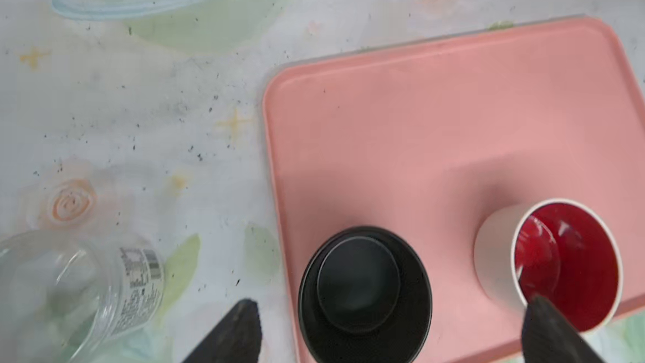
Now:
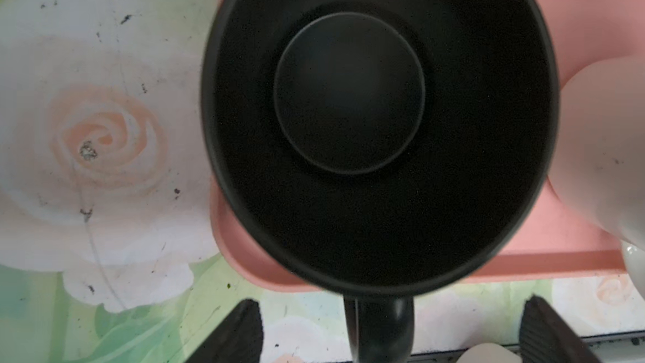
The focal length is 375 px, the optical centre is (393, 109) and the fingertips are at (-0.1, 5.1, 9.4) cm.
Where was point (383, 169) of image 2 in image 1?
[387, 320]
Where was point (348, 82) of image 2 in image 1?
[356, 276]
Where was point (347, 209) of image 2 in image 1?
[369, 351]
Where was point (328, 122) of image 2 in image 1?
[351, 302]
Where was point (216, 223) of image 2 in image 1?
out of view
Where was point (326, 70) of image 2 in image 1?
[341, 275]
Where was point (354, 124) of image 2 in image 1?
[365, 298]
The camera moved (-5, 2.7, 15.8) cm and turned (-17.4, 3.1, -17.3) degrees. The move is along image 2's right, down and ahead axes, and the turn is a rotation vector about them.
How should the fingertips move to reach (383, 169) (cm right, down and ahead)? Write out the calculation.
Same point in image 1: (387, 320)
Lens distortion: small, but non-square pixels can throw off triangulation
Depth by eye ≈ 17.1 cm
Right of the camera ≈ -0.5 cm
Down from the camera ≈ 2.5 cm
Offset = (right, down, depth) - fingertips = (-0.5, 2.5, 17.1) - (-0.1, 5.1, 9.4) = (-0.4, -2.6, 7.7) cm
Is that point where the fingertips would close? no
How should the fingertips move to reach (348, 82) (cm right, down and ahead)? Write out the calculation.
Same point in image 1: (356, 276)
Lens distortion: small, but non-square pixels can throw off triangulation
Depth by eye ≈ 16.9 cm
Right of the camera = (x - centre x) * depth / focal length = (348 - 393) * 16.9 / 375 = -2.0 cm
Down from the camera = (y - centre y) * depth / focal length = (82 - 109) * 16.9 / 375 = -1.2 cm
Offset = (right, down, depth) - fingertips = (-2.0, -1.2, 16.9) - (-0.1, 5.1, 9.4) = (-1.9, -6.3, 7.5) cm
Is that point where the fingertips would close? no
